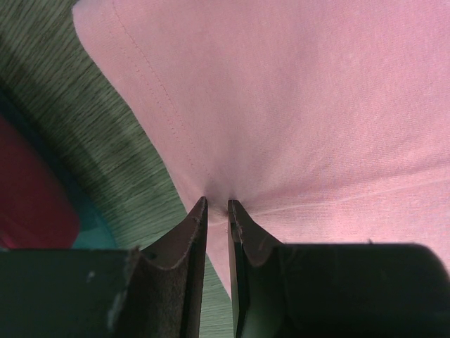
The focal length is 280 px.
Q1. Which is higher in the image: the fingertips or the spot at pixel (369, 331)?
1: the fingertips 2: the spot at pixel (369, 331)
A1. 1: the fingertips

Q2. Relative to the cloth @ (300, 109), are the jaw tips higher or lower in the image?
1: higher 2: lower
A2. 2: lower

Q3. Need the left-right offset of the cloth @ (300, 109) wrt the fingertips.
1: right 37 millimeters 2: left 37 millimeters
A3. 1: right 37 millimeters

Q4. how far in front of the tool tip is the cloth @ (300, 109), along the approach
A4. 17 millimeters.

